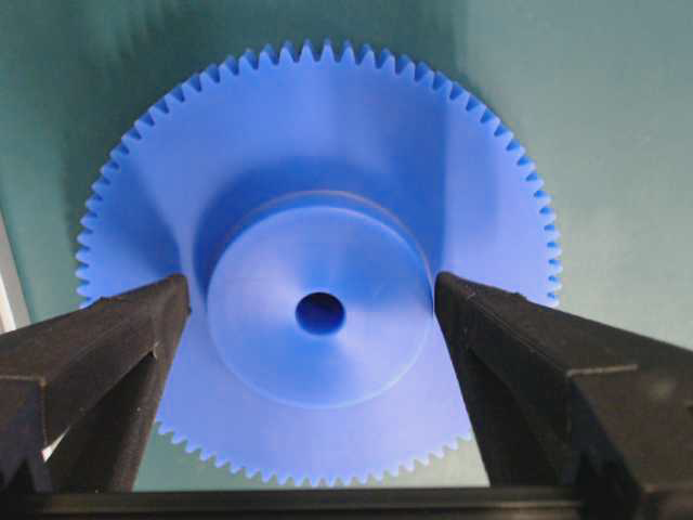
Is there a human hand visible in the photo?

No, there isn't.

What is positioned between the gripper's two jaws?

The hub of a blue gear

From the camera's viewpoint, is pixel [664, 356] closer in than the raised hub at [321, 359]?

Yes

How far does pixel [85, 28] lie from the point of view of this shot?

17.3 centimetres

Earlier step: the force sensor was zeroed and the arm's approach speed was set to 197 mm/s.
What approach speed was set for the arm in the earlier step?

197 mm/s

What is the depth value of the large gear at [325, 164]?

17.5 centimetres

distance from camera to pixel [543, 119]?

18.4 centimetres

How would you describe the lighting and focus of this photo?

The scene is evenly lit with a soft glare in places, and the focus is slightly soft.

